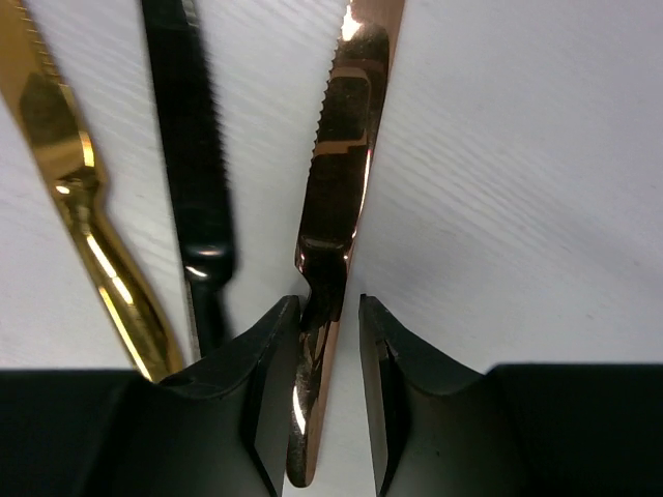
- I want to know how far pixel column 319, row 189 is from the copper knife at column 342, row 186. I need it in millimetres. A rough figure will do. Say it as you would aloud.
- seven millimetres
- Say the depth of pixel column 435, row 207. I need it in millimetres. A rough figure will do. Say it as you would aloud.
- one hundred thirty-eight millimetres
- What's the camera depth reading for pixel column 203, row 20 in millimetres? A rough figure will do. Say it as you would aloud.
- one hundred sixteen millimetres
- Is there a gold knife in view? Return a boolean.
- true
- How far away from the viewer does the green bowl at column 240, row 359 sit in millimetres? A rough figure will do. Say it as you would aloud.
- no green bowl in view
